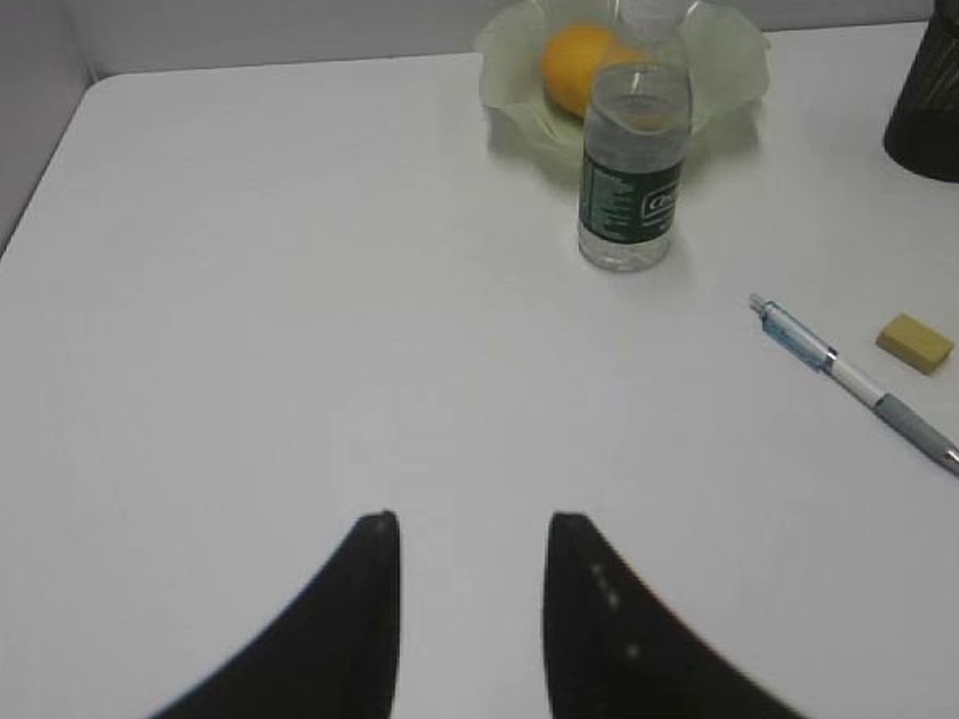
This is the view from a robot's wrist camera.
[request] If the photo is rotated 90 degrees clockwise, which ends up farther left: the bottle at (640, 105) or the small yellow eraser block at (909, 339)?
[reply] The small yellow eraser block
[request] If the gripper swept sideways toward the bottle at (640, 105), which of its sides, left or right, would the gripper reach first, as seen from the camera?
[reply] Left
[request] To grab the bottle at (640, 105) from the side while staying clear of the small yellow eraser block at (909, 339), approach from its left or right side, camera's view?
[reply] Left
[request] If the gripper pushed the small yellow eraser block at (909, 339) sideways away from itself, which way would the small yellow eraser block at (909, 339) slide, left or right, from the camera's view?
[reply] Right
